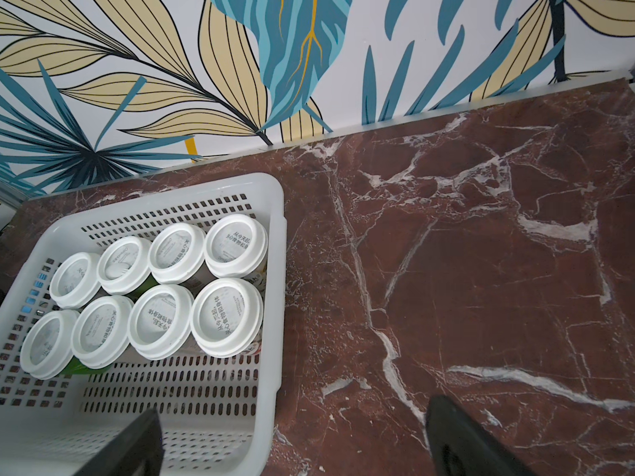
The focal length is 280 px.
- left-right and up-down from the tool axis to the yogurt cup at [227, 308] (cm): left by 7; down by 9
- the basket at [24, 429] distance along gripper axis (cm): 13
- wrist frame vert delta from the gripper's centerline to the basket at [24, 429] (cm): down by 22
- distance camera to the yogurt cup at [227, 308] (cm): 28
